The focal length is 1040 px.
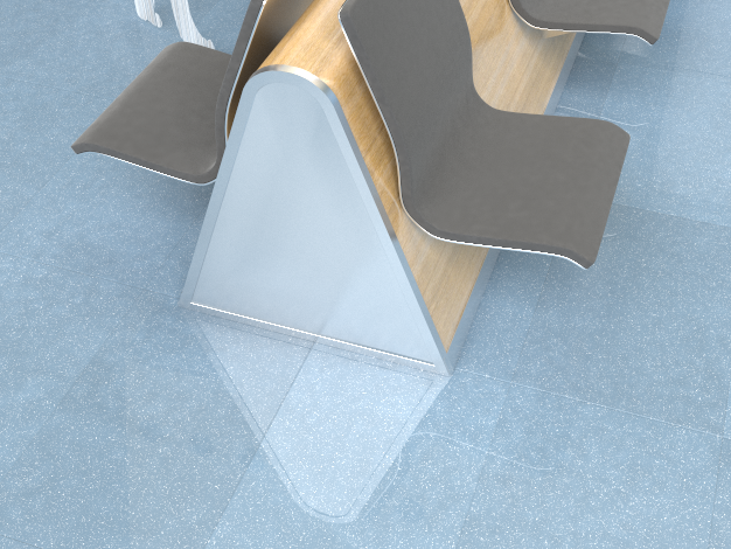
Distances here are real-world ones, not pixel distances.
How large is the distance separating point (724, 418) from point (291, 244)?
1.08m

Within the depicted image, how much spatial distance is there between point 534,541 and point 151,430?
893mm

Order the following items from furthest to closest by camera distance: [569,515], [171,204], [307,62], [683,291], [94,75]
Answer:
[94,75] → [171,204] → [683,291] → [569,515] → [307,62]

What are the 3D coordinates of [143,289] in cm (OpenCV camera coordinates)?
(-58, 4, 274)

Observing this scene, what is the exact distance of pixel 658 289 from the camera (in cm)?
269

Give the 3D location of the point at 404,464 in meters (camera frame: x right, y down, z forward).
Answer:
(0.09, 0.42, 2.32)

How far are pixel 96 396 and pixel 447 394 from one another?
32.6 inches

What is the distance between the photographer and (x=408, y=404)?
8.01ft

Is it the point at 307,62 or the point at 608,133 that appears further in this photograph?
the point at 608,133

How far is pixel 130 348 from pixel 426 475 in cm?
81

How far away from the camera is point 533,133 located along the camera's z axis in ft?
8.32

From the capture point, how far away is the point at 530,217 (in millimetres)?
2295

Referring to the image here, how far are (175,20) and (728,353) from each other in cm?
211

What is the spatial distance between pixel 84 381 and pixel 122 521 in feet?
1.36

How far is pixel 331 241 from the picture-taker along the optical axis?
233 centimetres

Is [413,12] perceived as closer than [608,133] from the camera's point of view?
Yes

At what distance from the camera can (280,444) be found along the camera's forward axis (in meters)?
2.37

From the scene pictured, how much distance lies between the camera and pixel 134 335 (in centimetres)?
262

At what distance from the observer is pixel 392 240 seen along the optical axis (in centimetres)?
226

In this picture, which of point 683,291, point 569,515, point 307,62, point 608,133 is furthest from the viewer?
point 683,291

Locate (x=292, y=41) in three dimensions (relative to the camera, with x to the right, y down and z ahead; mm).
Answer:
(-152, -484, 2133)

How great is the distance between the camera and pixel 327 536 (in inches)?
86.5

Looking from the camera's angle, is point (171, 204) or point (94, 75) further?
point (94, 75)
